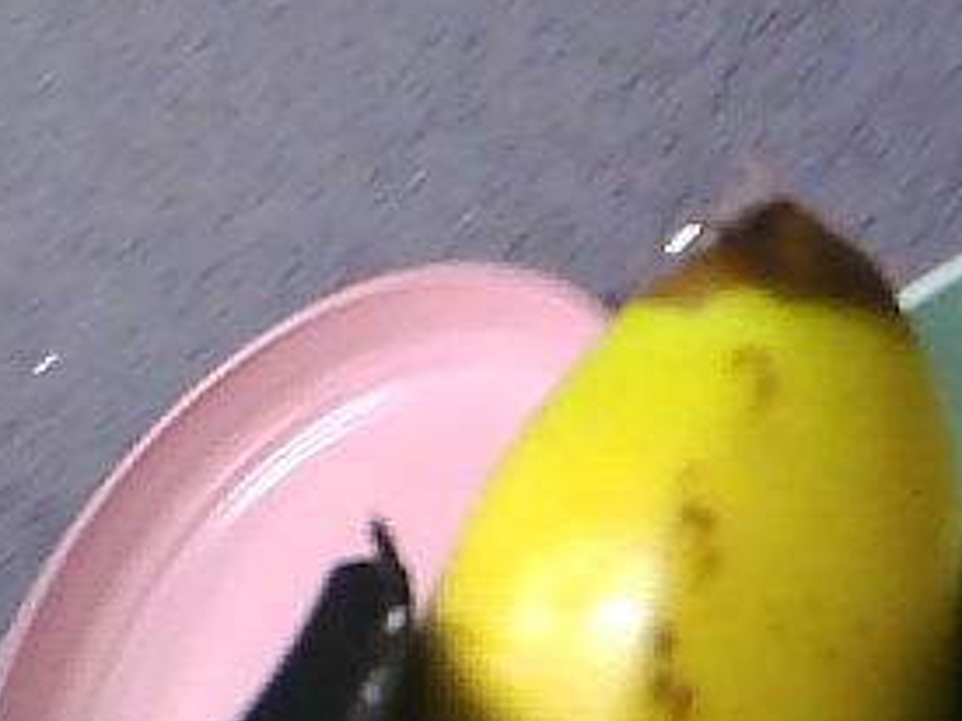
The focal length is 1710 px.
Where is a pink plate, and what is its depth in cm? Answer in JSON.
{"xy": [369, 411], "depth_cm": 43.1}
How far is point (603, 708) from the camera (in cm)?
9.0
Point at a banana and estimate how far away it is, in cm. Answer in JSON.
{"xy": [687, 656], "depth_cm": 9.2}
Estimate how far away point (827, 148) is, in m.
0.413
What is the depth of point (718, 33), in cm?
45.7
